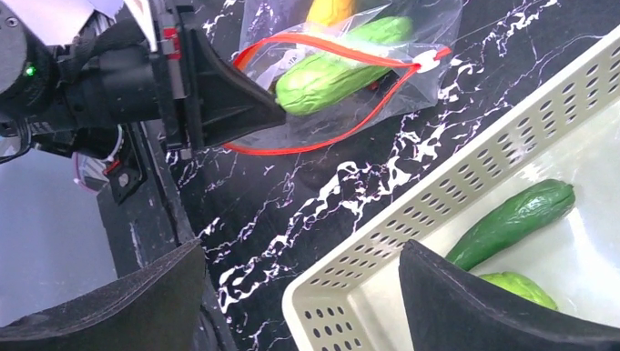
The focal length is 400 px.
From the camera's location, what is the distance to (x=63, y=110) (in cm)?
25.8

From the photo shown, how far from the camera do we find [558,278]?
0.881ft

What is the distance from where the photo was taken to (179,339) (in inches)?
4.51

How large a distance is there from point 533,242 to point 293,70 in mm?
226

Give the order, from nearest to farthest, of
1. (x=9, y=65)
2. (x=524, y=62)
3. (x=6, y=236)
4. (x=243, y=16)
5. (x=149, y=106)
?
1. (x=9, y=65)
2. (x=149, y=106)
3. (x=524, y=62)
4. (x=243, y=16)
5. (x=6, y=236)

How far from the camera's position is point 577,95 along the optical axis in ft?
0.815

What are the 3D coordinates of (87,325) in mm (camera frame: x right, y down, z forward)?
(-40, 27, 69)

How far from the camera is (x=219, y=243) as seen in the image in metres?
0.454

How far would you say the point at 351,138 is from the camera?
0.392 meters

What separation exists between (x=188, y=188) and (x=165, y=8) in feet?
0.918

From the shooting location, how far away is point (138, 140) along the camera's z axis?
1.935ft

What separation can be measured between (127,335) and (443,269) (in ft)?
0.264

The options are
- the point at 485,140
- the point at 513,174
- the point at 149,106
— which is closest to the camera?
the point at 485,140

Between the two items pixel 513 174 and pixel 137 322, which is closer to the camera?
pixel 137 322

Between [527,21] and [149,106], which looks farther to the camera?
[527,21]

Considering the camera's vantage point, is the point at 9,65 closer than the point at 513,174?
Yes

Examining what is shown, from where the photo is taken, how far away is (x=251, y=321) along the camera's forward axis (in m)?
0.403

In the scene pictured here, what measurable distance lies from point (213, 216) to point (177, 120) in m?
0.206

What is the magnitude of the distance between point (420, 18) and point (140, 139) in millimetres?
423

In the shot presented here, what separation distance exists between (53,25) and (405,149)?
2.436 ft

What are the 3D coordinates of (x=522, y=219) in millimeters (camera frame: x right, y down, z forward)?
(143, 30, 265)

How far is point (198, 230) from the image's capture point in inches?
18.83

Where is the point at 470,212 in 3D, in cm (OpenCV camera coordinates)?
(12.7, 2.9, 31.1)
